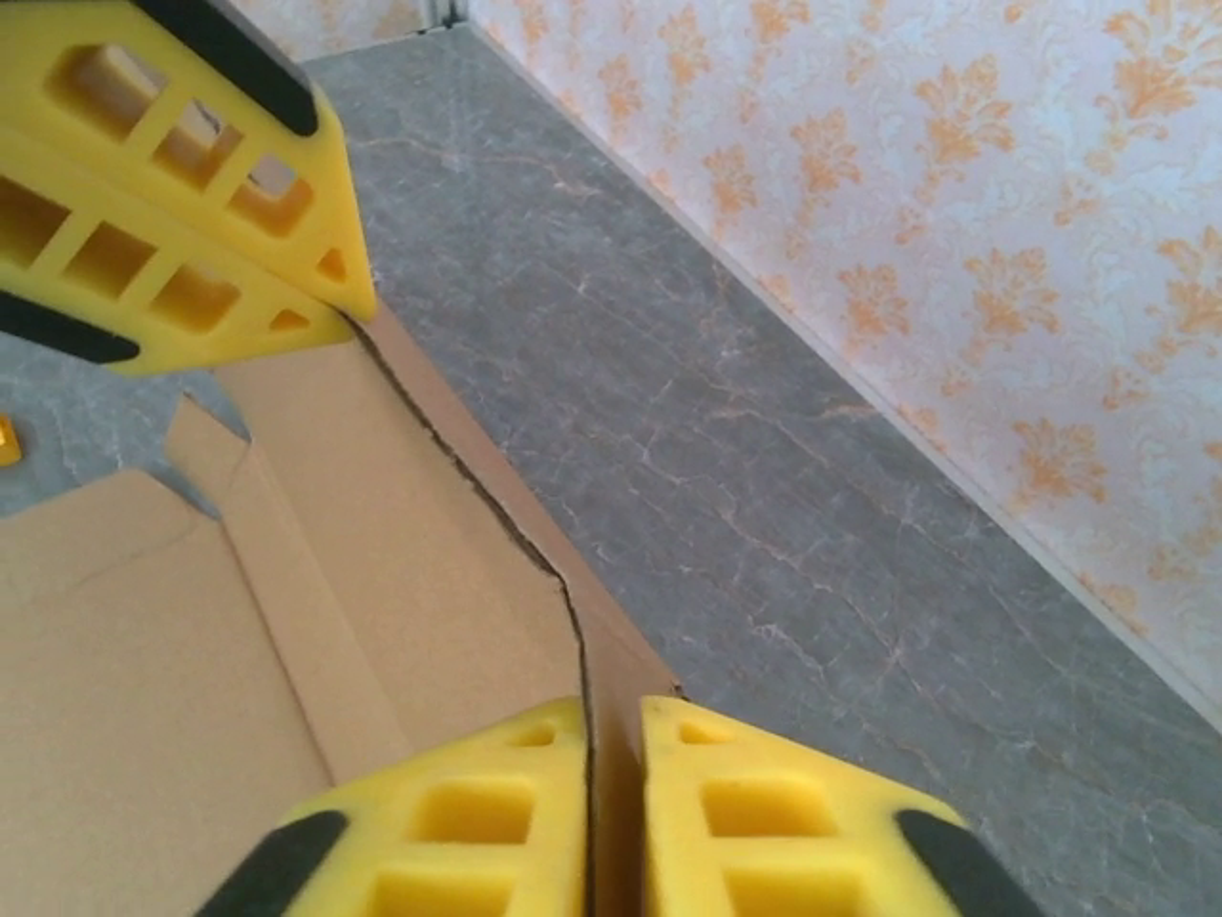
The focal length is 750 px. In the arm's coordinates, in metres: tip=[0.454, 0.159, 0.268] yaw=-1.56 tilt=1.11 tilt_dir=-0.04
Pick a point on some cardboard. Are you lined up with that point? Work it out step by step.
Cardboard: at (180, 629)
Where the gripper would land if lowered vertically: below the picture
Gap right in the picture ~ -0.182 m
Gap up in the picture ~ 0.116 m
Picture right, in the arm's axes = (cos(yaw), sin(yaw)) = (cos(-1.56), sin(-1.56)) = (0.011, -1.000)
Picture up, in the arm's axes = (-sin(yaw), cos(yaw)) = (1.000, 0.011)
Move = gap right * picture right + gap up * picture up = -0.182 * (0.011, -1.000) + 0.116 * (1.000, 0.011) = (0.114, 0.183) m
New position = tip + move = (0.454, 0.159) + (0.114, 0.183) = (0.568, 0.342) m
Length of the move = sqrt(0.114**2 + 0.183**2) = 0.216 m
Lined up (within 0.02 m)? 0.216 >= 0.02, so no
